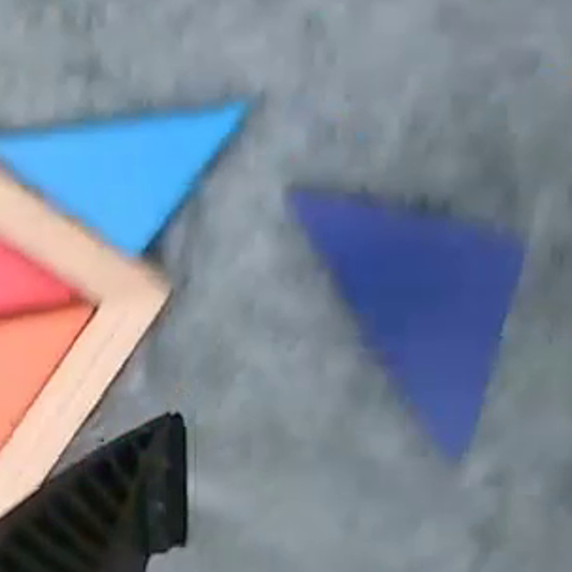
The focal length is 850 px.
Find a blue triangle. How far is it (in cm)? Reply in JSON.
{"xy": [117, 174], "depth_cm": 15.7}
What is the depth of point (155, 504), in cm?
11.4
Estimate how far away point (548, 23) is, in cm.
16.5
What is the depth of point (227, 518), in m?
0.185
